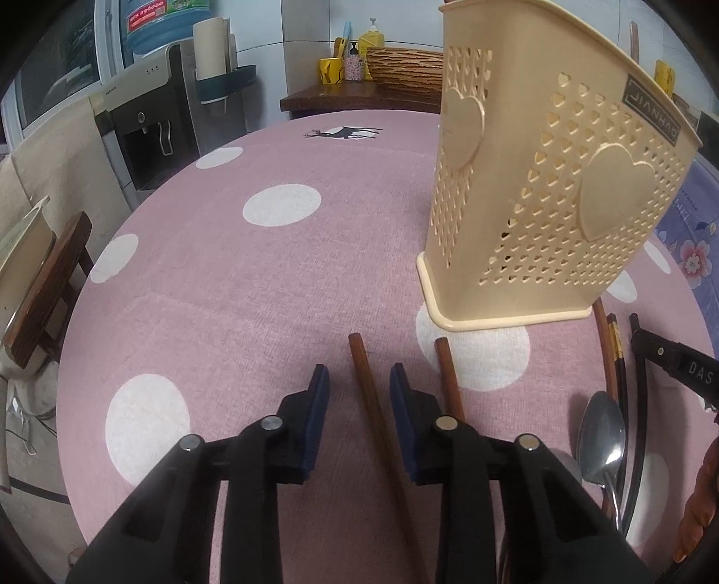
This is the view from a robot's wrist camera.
sensor-to-spot at pixel (411, 110) distance (centimeters): 54.9
Distance (the cream perforated plastic holder at pixel (552, 188), the spot at pixel (322, 214)) (centimeters): 17.2
Euclidean the spot at pixel (411, 110)–the brown wooden chopstick at pixel (366, 387) (centimeters): 67.5
sensor-to-brown wooden chopstick at pixel (366, 387) distance (centimeters): 12.4
